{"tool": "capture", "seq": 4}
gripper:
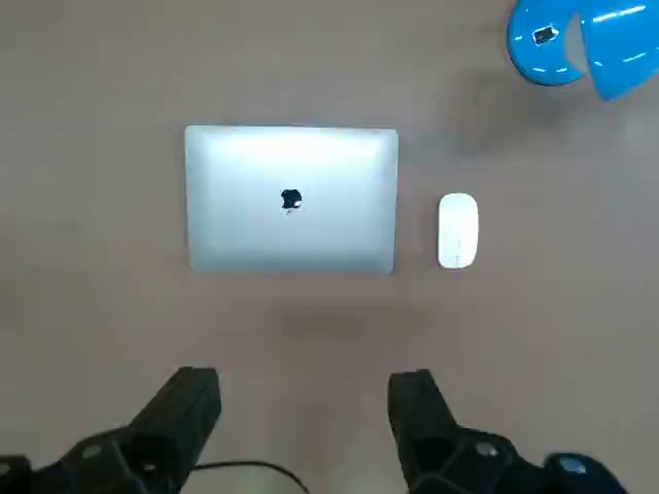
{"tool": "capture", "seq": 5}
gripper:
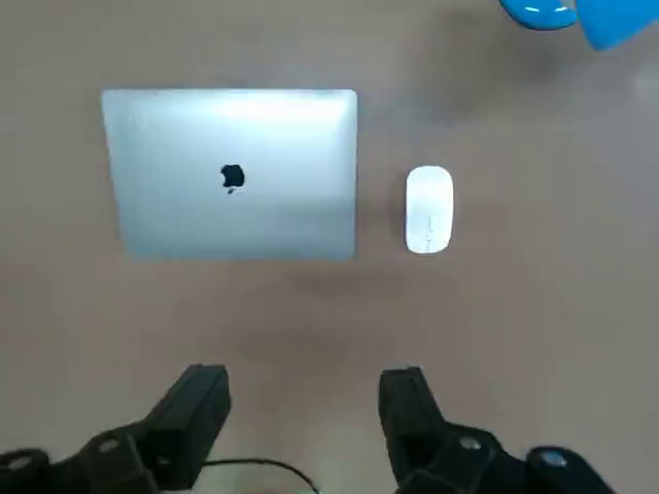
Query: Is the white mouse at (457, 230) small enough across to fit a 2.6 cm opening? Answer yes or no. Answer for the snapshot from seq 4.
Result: No
